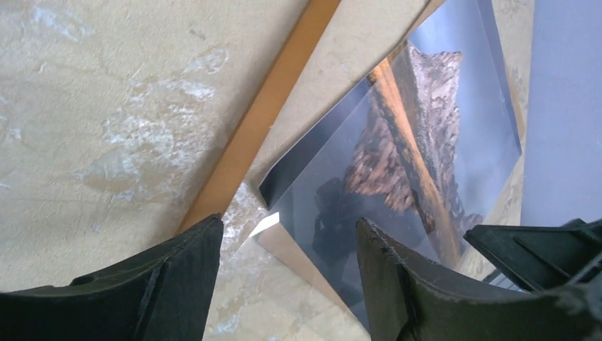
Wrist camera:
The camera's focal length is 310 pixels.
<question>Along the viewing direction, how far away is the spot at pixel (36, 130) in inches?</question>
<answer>about 5.9 inches</answer>
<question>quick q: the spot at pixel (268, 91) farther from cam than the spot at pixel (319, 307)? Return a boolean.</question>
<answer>false</answer>
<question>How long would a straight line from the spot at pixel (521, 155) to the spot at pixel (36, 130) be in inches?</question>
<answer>about 24.7 inches</answer>
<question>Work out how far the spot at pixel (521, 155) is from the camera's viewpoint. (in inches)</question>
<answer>about 20.5 inches</answer>
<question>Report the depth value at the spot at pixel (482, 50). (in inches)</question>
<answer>about 15.3 inches</answer>
